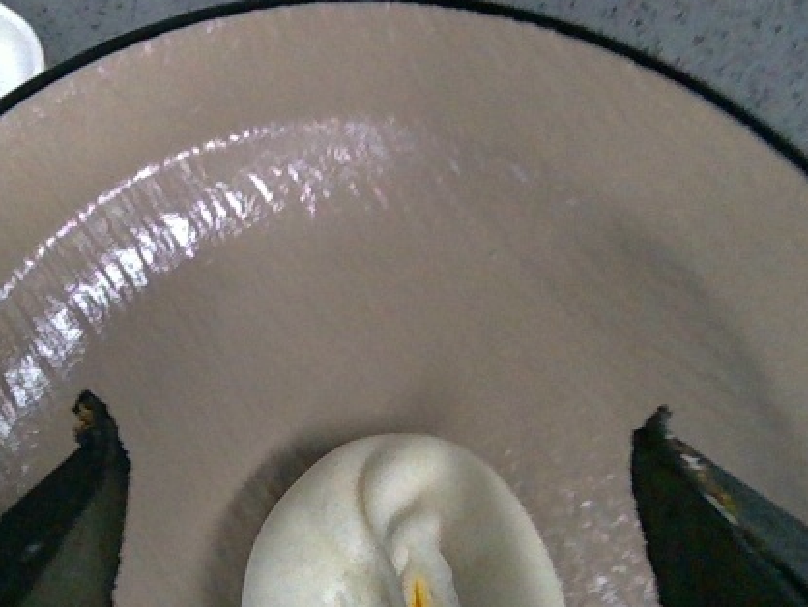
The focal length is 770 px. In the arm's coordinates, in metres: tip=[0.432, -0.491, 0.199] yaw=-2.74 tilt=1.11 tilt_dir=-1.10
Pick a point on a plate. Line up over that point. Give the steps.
Plate: at (300, 223)
Spot straight below the gripper: (377, 523)
Gap right in the image ≈ -0.014 m
Gap up in the image ≈ 0.073 m
Image right, in the arm's axes = (cos(yaw), sin(yaw)) = (cos(-2.74), sin(-2.74)) = (-0.920, -0.391)
Image up, in the arm's axes = (-sin(yaw), cos(yaw)) = (0.391, -0.920)
Move = gap right × image right + gap up × image up = -0.014 × (-0.920, -0.391) + 0.073 × (0.391, -0.920) = (0.041, -0.062) m
New position = tip + move = (0.432, -0.491) + (0.041, -0.062) = (0.473, -0.553) m
Distance to move = √(0.041² + (-0.062)²) = 0.074 m
Lined up before moving (within 0.02 m)? 0.074 ≥ 0.02, so no
